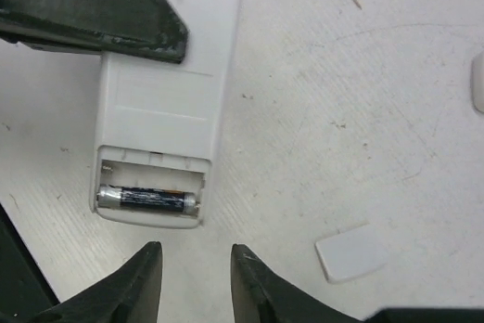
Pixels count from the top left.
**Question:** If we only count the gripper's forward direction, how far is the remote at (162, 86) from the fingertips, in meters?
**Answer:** Approx. 0.050 meters.

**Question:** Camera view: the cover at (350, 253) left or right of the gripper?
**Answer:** I'd say right.

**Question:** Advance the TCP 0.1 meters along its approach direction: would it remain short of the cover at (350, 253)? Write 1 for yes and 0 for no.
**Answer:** 0

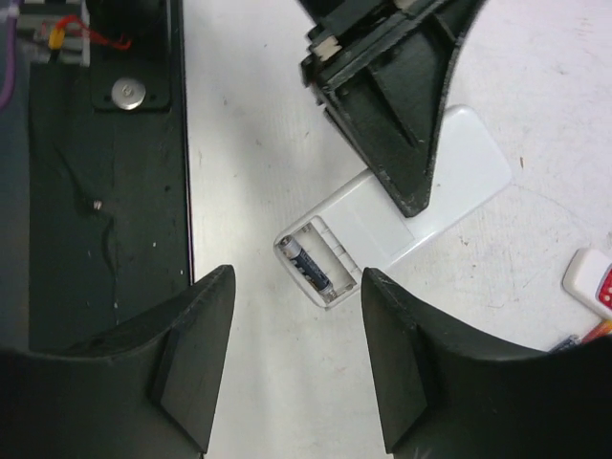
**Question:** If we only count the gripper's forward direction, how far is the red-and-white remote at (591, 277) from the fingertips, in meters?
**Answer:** Approx. 0.123 meters.

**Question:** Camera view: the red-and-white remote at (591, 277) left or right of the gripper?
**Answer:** I'd say right.

